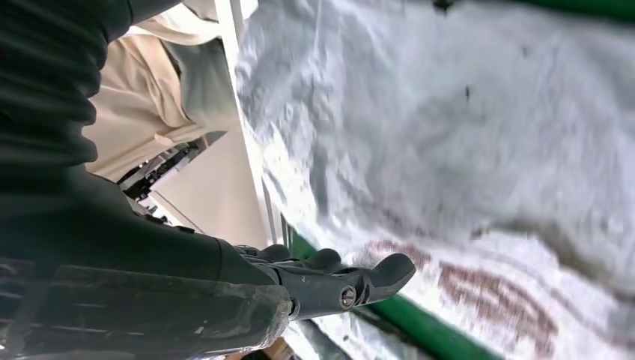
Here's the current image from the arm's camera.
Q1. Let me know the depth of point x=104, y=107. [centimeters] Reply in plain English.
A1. In this image, the depth of point x=104, y=107 is roughly 77.5cm.

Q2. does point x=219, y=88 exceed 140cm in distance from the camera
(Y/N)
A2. N

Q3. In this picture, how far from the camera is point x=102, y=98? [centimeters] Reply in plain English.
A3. Point x=102, y=98 has a depth from the camera of 75.2cm.

